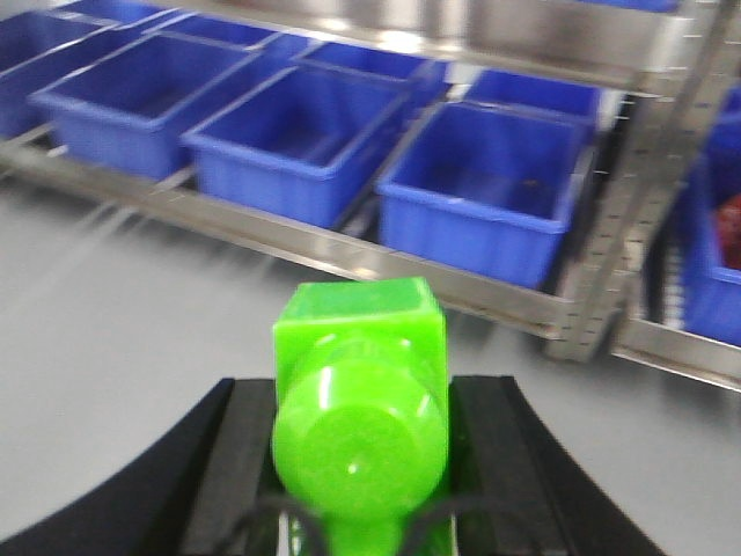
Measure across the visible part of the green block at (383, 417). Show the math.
Real size ~ 2.9 cm
Opposite edges: (274, 417), (448, 417)
Size in the image = 448 - 274 = 174 px
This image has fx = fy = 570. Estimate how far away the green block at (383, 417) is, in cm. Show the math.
Depth = focal length * real size / size in the image = 570 * 2.9 / 174 = 9.5 cm
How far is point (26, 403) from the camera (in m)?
1.373
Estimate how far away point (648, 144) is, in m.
0.945
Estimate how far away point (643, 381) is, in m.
1.375
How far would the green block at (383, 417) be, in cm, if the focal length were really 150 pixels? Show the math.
Depth = focal length * real size / size in the image = 150 * 2.9 / 174 = 2.5 cm
